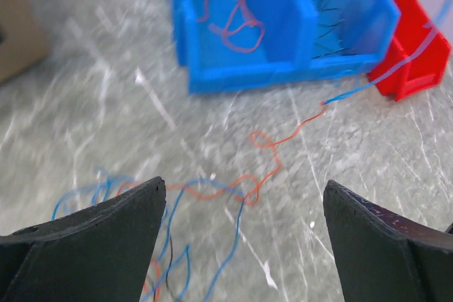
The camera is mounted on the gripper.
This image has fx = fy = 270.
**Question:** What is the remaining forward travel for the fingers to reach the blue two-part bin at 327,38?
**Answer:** 37.5 centimetres

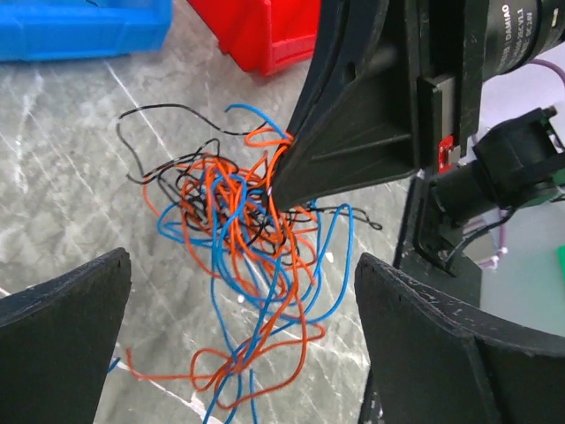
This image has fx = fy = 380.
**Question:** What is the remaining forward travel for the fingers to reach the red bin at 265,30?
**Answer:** 28.7 centimetres

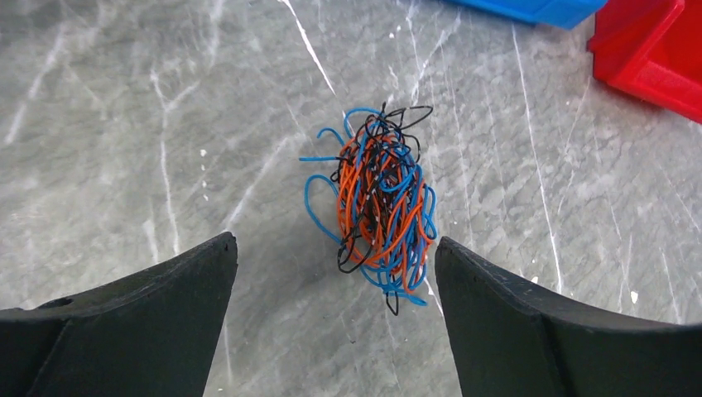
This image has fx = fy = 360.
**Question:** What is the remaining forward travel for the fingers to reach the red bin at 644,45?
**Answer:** 20.6 centimetres

